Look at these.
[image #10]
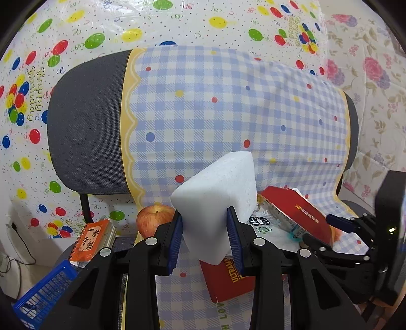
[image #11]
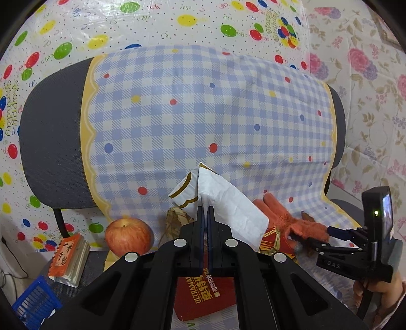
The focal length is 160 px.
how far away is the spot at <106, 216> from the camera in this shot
24.4 cm
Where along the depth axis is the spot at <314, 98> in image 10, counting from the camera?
27.2 cm
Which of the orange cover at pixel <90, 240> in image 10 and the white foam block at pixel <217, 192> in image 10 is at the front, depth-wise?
the white foam block
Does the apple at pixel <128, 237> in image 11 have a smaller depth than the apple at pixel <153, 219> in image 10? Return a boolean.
true
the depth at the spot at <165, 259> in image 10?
6.5 cm
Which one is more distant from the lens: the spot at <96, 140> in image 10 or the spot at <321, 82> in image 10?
the spot at <321, 82> in image 10
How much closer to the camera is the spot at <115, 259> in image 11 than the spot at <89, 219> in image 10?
4.9 cm
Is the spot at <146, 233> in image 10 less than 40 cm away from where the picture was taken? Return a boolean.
true
